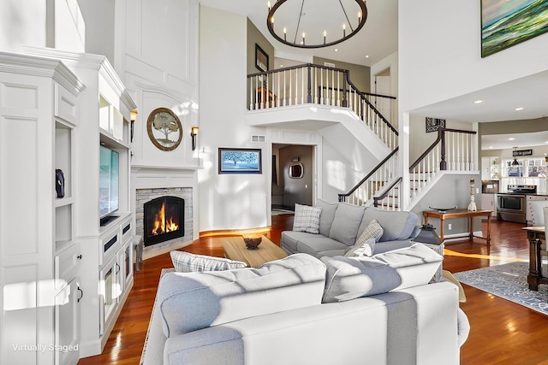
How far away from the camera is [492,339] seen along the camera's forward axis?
7.39 feet

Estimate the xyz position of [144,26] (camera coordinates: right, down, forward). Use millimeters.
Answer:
(-2206, -2651, 4578)

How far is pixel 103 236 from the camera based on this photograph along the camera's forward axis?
2.22 m

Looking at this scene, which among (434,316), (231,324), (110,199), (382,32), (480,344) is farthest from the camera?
(382,32)

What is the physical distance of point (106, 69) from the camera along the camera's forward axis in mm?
2307

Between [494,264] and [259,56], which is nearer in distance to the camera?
[494,264]

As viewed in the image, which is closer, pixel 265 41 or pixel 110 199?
pixel 110 199

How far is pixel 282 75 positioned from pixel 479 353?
8.48 meters

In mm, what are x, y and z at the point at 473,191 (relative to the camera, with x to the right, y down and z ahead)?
(4387, 188, 5906)

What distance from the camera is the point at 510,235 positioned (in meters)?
6.35

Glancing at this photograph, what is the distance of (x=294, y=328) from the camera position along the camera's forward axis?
1094mm

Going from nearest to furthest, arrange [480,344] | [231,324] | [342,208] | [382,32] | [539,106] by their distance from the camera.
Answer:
[231,324] < [480,344] < [342,208] < [539,106] < [382,32]

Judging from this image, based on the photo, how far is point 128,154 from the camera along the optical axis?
3355 millimetres

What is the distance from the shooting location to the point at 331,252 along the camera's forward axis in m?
3.21

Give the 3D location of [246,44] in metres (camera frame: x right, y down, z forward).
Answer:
(-0.67, -3.36, 6.53)

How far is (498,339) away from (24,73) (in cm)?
398

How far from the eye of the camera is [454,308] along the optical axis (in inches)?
59.4

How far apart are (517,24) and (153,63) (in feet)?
17.8

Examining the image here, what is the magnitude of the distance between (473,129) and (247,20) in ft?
20.0

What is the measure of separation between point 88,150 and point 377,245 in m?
2.85

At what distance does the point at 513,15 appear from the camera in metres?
3.54

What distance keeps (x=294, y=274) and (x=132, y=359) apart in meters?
1.70

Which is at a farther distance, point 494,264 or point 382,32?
point 382,32
